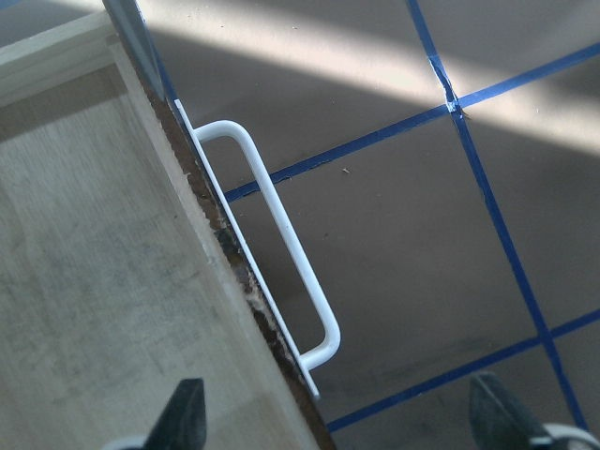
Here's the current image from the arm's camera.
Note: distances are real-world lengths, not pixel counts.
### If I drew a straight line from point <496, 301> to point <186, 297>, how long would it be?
About 29 centimetres.

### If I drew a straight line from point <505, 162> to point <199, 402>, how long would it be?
About 37 centimetres.

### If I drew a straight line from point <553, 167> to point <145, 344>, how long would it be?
About 39 centimetres.

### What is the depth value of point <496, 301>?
About 41 centimetres.

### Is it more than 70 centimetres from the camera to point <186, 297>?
No.

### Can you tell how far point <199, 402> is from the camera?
About 14 centimetres.

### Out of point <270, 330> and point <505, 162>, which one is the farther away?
Point <505, 162>.

